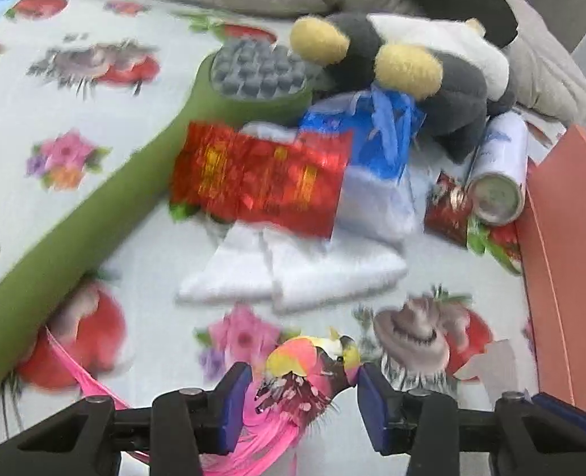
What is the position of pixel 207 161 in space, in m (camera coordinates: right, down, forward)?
(-0.052, -0.047, 0.253)

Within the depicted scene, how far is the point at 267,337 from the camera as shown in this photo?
229 mm

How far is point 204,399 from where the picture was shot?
10.4 centimetres

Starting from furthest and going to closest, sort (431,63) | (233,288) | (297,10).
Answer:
(297,10) > (431,63) > (233,288)

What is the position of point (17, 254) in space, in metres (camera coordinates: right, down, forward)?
(-0.157, 0.006, 0.206)

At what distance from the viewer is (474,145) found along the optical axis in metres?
0.42

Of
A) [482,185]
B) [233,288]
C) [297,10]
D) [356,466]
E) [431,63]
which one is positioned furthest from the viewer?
[297,10]

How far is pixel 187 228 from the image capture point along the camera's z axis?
0.852ft

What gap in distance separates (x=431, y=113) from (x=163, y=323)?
27.6 centimetres

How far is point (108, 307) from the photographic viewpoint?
207mm

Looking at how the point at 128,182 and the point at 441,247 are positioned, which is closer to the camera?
the point at 128,182

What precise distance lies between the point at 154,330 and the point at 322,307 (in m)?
0.10

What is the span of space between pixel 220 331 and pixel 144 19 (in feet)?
1.21

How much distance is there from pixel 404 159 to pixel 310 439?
17.6cm

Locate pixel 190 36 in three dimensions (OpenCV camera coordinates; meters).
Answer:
(-0.109, -0.216, 0.407)

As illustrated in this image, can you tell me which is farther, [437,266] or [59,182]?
[437,266]

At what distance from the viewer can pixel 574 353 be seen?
0.815 ft

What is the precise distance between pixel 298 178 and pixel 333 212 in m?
0.03

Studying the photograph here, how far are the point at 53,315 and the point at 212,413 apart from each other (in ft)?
0.46

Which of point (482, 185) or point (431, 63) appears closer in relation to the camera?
point (431, 63)

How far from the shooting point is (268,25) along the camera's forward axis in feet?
1.61

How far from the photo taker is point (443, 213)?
1.112 ft

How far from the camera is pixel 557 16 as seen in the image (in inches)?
62.77
